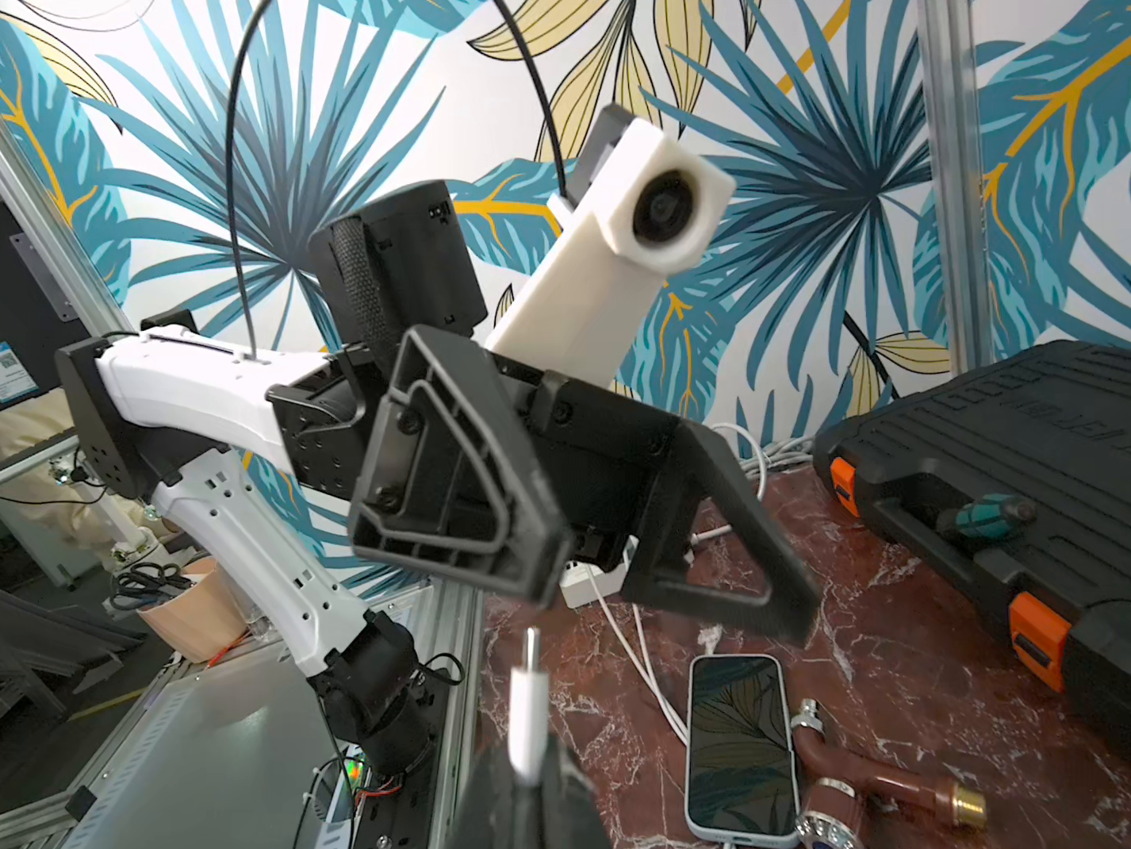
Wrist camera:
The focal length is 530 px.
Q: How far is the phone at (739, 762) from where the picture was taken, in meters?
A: It's 0.393 meters away.
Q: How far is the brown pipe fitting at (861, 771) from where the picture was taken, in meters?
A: It's 0.348 meters away.
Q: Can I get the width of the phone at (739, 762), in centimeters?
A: Close to 7.5 centimeters.
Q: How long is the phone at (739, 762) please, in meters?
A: Maybe 0.145 meters.
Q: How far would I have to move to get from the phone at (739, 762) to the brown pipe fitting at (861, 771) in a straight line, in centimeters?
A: My estimate is 7.8 centimeters.
